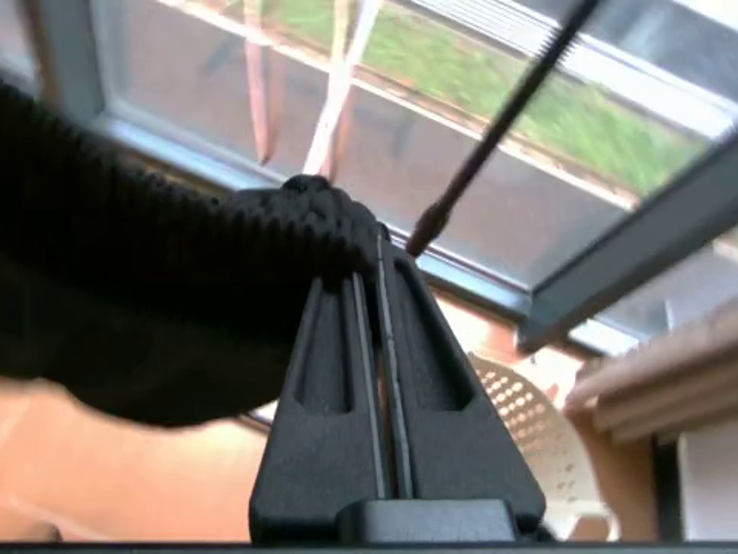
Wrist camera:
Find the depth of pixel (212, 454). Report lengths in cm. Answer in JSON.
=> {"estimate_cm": 115.8}
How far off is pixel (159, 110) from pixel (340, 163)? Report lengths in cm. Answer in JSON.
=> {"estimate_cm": 54.6}
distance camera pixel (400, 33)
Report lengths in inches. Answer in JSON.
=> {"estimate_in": 40.8}
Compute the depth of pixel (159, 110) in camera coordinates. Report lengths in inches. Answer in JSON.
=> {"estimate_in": 54.0}
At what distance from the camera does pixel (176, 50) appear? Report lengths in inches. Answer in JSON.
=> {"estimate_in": 47.4}
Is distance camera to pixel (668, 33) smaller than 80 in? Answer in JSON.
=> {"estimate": true}
